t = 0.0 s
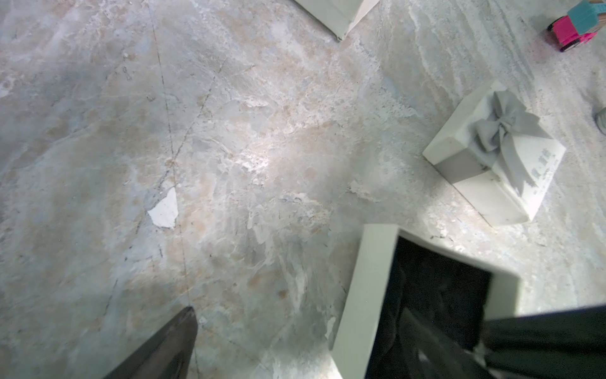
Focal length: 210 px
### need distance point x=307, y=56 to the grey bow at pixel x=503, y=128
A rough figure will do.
Roughly 15 centimetres

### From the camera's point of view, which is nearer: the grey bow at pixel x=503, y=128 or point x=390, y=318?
Point x=390, y=318

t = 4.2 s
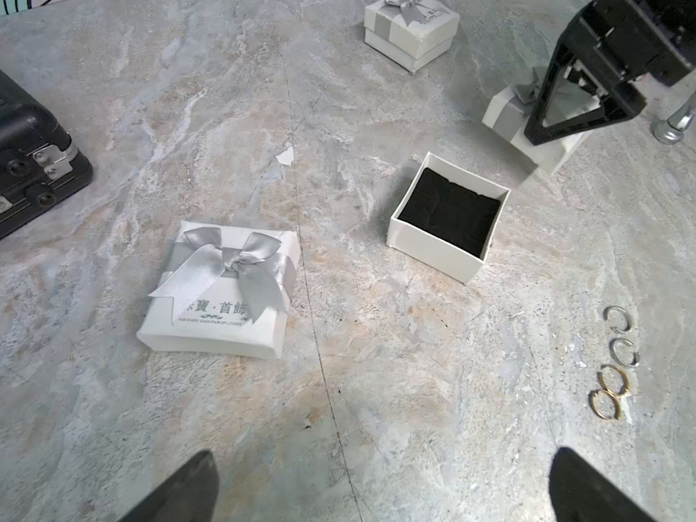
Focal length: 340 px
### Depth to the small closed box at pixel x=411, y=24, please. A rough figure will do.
Roughly 34 centimetres

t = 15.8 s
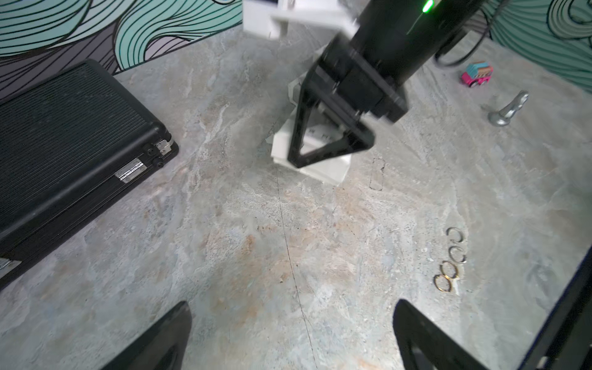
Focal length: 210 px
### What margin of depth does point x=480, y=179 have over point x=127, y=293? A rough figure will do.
Roughly 7 centimetres

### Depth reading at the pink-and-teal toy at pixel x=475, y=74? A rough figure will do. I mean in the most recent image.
Roughly 39 centimetres

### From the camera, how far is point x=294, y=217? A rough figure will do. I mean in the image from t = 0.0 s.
Roughly 13 centimetres

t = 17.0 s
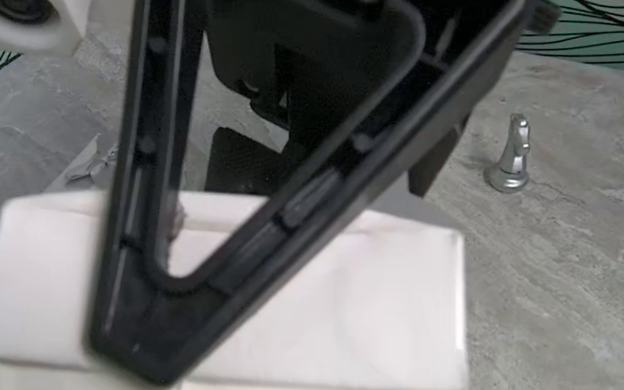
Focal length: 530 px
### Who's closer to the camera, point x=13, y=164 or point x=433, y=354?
Point x=433, y=354

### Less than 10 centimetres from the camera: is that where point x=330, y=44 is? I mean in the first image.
No

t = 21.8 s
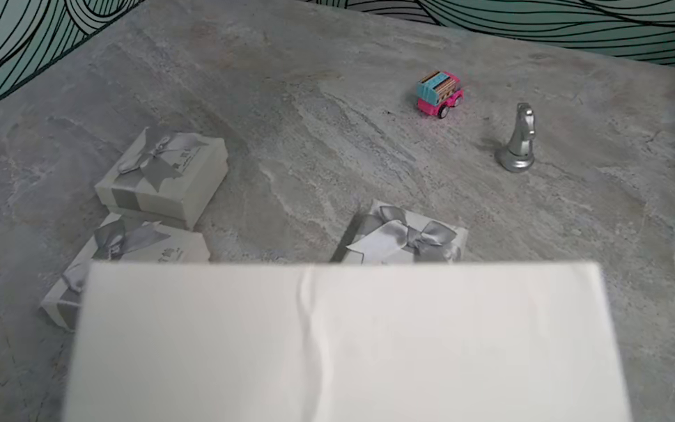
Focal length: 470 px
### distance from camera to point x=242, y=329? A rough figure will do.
Roughly 6 centimetres

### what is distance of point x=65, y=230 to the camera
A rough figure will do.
Roughly 38 centimetres

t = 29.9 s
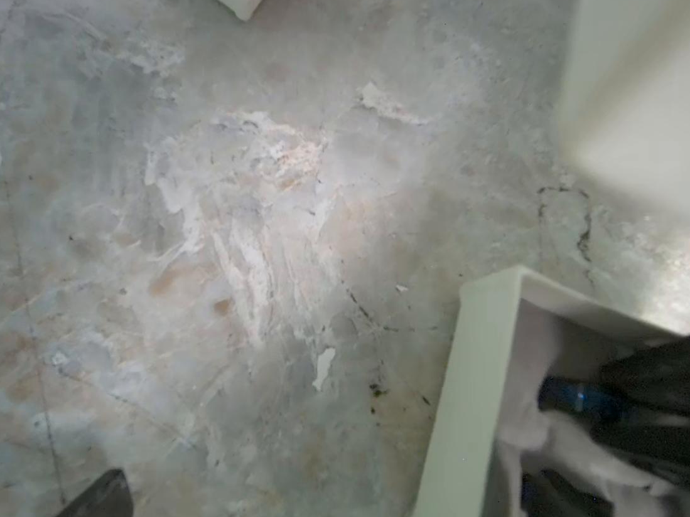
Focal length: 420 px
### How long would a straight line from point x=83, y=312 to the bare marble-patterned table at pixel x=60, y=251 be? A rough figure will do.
Roughly 2 centimetres

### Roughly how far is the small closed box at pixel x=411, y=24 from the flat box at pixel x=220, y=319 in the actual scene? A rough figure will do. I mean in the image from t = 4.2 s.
Roughly 32 centimetres

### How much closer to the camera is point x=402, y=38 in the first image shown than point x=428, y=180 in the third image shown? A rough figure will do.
13 centimetres

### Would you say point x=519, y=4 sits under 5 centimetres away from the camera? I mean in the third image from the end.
No

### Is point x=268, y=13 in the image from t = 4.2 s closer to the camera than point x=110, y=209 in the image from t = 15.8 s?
No

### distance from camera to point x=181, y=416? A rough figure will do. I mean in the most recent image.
Roughly 11 centimetres

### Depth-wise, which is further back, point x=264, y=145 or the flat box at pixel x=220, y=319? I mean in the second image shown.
Point x=264, y=145

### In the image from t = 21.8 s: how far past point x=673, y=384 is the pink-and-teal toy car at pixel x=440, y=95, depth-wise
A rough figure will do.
Roughly 15 centimetres

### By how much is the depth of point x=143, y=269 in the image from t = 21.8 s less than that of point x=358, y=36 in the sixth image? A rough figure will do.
7 centimetres

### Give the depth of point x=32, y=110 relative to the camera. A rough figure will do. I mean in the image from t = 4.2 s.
Roughly 24 centimetres

